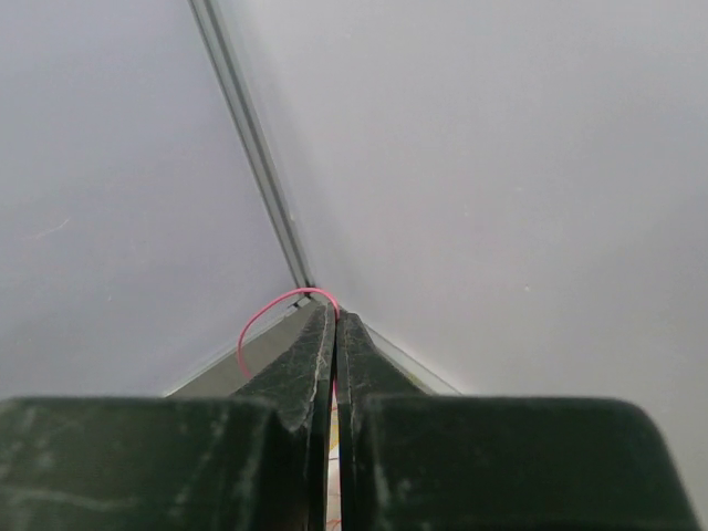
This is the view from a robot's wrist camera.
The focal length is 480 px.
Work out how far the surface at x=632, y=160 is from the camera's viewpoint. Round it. 30 cm.
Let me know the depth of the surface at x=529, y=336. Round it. 47 cm.
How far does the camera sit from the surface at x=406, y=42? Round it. 40 cm.
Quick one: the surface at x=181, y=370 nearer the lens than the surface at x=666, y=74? No.
